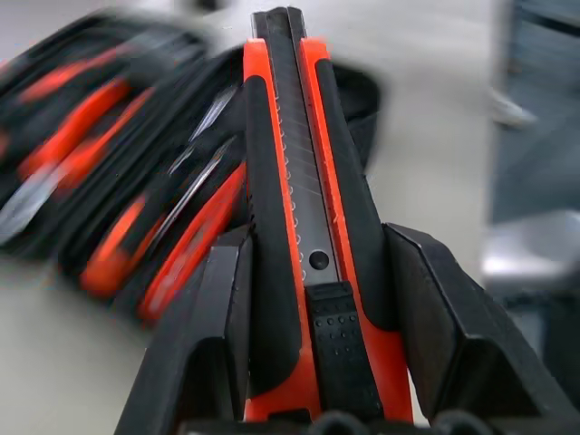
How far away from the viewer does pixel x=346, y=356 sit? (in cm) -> About 7.2 centimetres from the camera.
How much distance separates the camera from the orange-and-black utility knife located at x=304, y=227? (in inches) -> Close to 3.6 inches.
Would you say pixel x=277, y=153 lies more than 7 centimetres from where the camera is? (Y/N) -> Y.
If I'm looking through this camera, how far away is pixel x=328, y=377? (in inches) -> It's about 2.7 inches away.
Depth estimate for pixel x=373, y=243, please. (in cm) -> I'd say 8.8 centimetres.
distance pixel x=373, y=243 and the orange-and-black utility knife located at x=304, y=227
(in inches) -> ~0.7 inches
